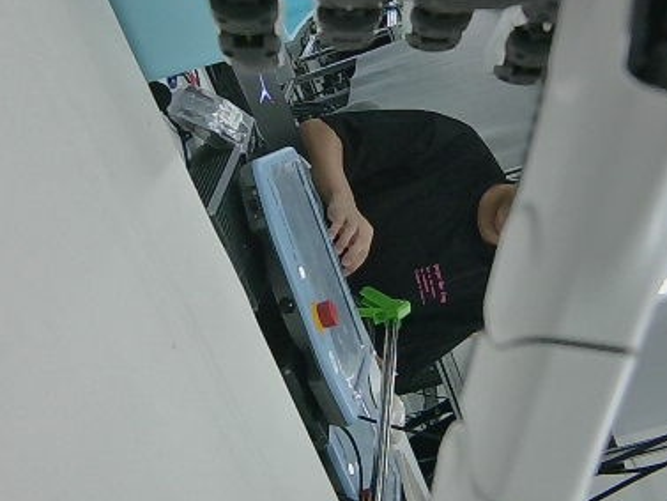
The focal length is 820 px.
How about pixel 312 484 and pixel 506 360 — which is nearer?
pixel 506 360

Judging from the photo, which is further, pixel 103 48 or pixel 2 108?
pixel 103 48

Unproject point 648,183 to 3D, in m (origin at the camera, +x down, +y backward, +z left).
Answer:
(-0.006, -0.077, -0.030)

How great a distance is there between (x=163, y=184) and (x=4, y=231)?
8.41 inches

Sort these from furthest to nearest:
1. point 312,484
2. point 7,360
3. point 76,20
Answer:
point 312,484 → point 76,20 → point 7,360

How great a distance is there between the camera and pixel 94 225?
502 mm

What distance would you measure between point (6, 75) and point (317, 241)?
536 mm

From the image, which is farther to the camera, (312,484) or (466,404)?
(312,484)

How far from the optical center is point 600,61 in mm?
74

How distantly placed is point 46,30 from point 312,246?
46.7cm

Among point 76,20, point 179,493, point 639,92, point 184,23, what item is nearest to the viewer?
point 639,92

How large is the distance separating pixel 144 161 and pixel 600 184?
545 millimetres

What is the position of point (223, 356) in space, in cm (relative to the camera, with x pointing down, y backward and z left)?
(8.1, -63.4, 8.4)

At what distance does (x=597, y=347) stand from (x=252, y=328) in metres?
0.634

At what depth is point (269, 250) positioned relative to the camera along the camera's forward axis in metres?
0.827

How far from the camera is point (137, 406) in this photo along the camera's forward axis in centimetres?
49.1

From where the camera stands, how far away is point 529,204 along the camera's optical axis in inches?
3.34

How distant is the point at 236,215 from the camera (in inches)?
31.80

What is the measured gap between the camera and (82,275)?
47.2cm

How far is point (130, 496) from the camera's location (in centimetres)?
45.6

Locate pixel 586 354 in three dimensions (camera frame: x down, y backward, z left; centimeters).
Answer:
(1.1, -8.8, -2.7)

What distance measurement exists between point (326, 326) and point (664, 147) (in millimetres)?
776

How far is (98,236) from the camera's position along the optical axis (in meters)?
0.502
